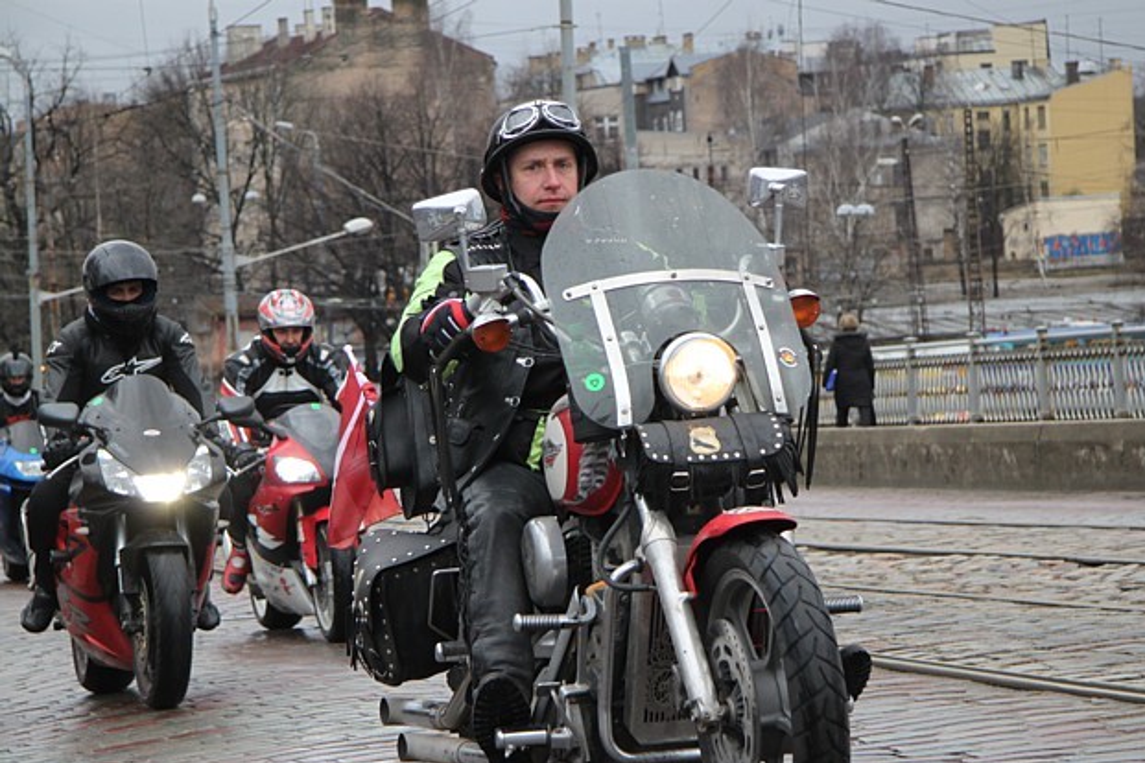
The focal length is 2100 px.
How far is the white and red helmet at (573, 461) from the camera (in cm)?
504.7
